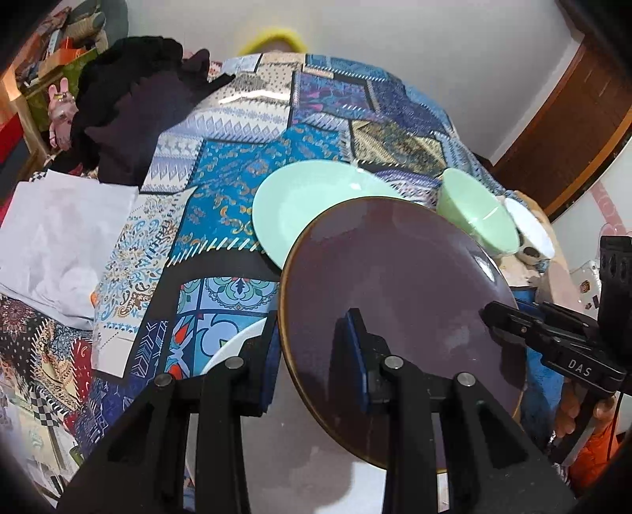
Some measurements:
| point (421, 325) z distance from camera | 5 in. |
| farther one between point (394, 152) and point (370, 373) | Point (394, 152). |
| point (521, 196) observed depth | 16 in. |
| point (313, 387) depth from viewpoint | 4 in. |
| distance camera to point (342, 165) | 11 in. |
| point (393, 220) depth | 7 in. |
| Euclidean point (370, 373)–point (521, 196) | 23 in. |
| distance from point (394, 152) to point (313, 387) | 15 in. |
